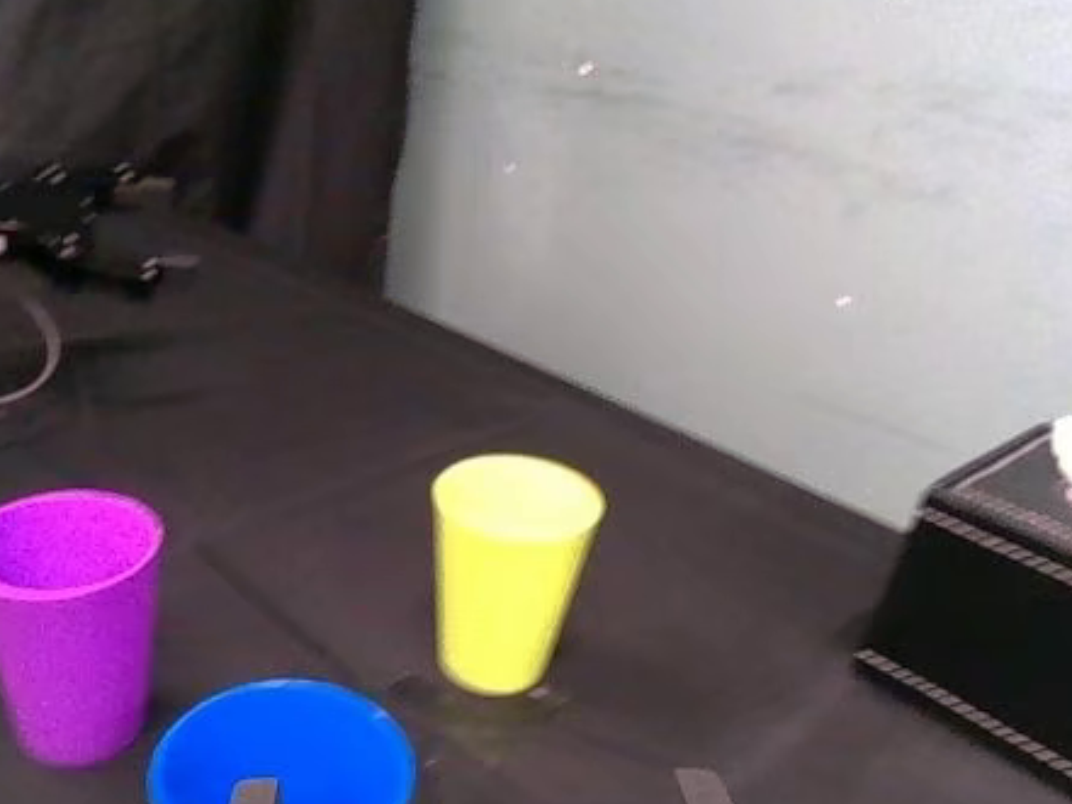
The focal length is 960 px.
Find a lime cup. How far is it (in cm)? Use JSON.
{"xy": [511, 574], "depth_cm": 35.1}
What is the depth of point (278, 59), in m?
1.00
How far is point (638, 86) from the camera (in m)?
0.88
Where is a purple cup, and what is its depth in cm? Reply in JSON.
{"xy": [66, 623], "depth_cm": 29.5}
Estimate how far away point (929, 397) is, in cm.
75.7
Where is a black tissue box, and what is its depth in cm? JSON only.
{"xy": [1051, 613], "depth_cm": 35.3}
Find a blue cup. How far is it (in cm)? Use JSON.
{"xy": [309, 802], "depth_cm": 27.9}
